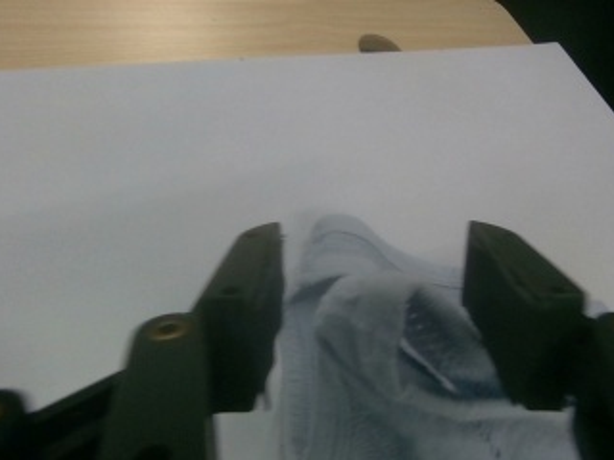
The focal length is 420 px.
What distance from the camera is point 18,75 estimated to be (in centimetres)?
22.8

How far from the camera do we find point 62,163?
213 mm

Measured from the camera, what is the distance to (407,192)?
0.924 feet

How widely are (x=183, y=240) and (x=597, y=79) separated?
0.52 meters

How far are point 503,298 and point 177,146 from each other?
0.20m

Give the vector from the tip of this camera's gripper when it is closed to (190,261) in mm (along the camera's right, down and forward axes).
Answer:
(-74, 8, 99)

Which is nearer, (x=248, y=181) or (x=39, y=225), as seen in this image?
(x=39, y=225)

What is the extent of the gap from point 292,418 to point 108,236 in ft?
0.40

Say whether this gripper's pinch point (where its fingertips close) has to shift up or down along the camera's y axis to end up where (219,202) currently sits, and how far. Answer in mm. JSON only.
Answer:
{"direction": "up", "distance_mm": 23}

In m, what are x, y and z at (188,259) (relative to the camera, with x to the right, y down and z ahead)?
(-0.058, 0.015, 0.212)

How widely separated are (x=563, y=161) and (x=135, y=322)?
371 millimetres

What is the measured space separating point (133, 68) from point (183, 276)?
0.445ft

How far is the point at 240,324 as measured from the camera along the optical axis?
0.07 meters

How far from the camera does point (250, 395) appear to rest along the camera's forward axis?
2.90 inches

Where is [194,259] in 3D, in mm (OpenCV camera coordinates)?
(-56, 15, 212)

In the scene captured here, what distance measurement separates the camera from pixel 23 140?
21.2 centimetres

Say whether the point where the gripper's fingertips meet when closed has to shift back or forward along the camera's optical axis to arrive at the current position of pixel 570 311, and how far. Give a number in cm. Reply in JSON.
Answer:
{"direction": "back", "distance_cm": 4.6}

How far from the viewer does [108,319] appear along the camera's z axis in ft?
0.62

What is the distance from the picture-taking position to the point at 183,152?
0.24 m

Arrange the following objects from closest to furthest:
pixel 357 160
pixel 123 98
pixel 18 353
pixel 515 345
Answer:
pixel 515 345
pixel 18 353
pixel 123 98
pixel 357 160

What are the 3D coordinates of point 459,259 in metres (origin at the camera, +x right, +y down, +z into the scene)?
(0.100, 0.020, 0.268)

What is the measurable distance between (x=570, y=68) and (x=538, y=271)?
500 millimetres

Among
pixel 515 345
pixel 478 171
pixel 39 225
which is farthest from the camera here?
pixel 478 171

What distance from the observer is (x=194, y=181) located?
233mm

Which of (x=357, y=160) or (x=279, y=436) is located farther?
(x=357, y=160)

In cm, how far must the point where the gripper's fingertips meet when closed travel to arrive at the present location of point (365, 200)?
15.7
